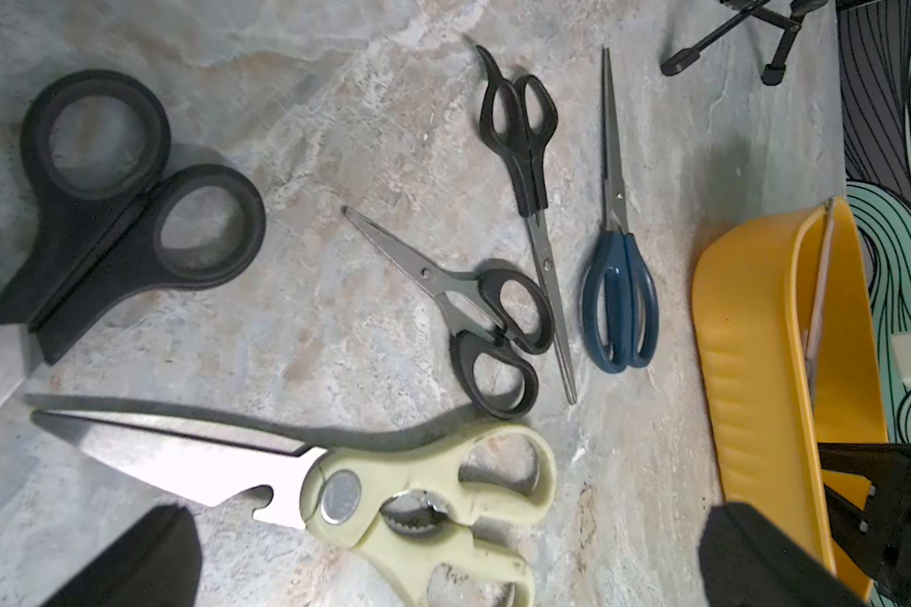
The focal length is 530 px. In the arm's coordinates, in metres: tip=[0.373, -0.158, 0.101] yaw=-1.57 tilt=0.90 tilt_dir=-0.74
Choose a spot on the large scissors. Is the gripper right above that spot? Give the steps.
Large scissors: at (98, 257)
Spot straight below the gripper: (259, 441)
Offset right in the image ≈ -0.046 m
Offset up in the image ≈ 0.050 m
Image right, in the arm's axes = (cos(yaw), sin(yaw)) = (cos(-1.57), sin(-1.57)) = (0.001, -1.000)
Image up, in the arm's axes = (-sin(yaw), cos(yaw)) = (1.000, 0.001)
Move = offset right * image right + offset up * image up = -0.046 * (0.001, -1.000) + 0.050 * (1.000, 0.001) = (0.050, 0.046) m
Goal = tip + move = (0.373, -0.158) + (0.050, 0.046) = (0.423, -0.112) m
Length of the move = sqrt(0.050^2 + 0.046^2) = 0.068 m
Lined up (within 0.02 m)? 0.068 >= 0.02, so no
